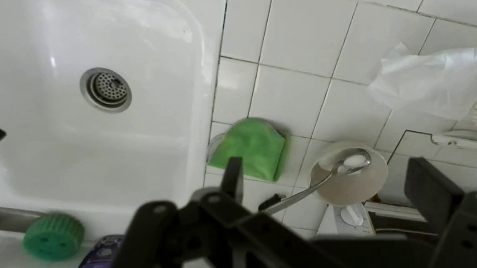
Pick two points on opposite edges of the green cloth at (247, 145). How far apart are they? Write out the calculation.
Physical size ≈ 11.0 cm
Endpoints: (222, 138), (286, 156)
Size in pixels = sqrt((286 - 222)^2 + (156 - 138)^2) = 66 px
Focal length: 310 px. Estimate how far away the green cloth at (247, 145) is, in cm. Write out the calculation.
Depth = focal length * physical size / size in pixels = 310 * 11.0 / 66 = 51.7 cm
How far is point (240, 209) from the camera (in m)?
0.107
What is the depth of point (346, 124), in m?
0.500
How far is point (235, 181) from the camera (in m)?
0.129
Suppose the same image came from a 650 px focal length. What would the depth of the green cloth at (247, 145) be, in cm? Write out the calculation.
Depth = focal length * physical size / size in pixels = 650 * 11.0 / 66 = 108.3 cm
